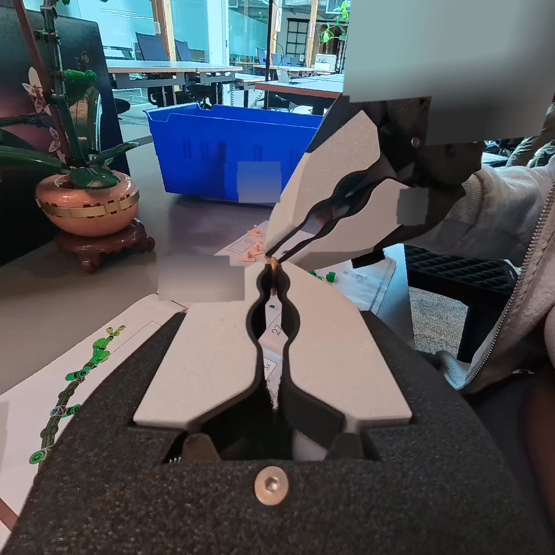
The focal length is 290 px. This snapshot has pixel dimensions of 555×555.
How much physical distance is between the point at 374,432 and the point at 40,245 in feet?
1.199

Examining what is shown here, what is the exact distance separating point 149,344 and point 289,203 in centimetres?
9.9

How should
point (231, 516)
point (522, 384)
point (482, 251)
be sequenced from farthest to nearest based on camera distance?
point (482, 251) → point (522, 384) → point (231, 516)

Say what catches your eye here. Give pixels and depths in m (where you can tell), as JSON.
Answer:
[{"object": "pink pot", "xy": [87, 201], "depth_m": 0.241}, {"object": "blue bin", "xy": [226, 152]}, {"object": "open instruction booklet", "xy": [95, 369], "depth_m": 0.188}]

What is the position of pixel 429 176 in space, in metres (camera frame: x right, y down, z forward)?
(0.087, -0.058, 0.169)

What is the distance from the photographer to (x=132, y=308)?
238 millimetres

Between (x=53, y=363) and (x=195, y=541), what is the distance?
20.2cm

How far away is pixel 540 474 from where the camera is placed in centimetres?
20.3

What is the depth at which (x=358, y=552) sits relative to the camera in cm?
4.1

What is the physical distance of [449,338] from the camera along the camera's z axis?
4.050ft

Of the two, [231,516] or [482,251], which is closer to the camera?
[231,516]

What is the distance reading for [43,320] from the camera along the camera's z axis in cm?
21.8

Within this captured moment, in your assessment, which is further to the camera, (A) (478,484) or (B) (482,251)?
(B) (482,251)

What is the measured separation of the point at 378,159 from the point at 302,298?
0.107m

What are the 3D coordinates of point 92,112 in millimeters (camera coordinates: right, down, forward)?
(-175, -155, 275)

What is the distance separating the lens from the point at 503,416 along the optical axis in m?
0.259

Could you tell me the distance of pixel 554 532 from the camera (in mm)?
185

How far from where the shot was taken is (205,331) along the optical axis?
8.7 centimetres
